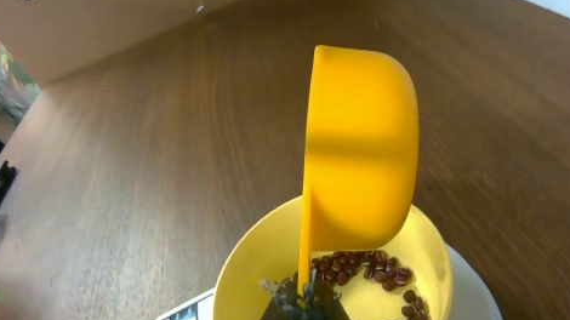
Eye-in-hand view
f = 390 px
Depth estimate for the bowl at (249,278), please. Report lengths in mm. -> 229 millimeters.
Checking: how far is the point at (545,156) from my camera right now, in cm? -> 29.7 centimeters.
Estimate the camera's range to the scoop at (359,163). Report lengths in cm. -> 9.8 centimeters.
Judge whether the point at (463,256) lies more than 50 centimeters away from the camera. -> No.
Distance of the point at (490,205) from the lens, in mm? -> 284 millimeters.
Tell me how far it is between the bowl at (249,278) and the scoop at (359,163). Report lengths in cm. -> 15.2 centimeters.
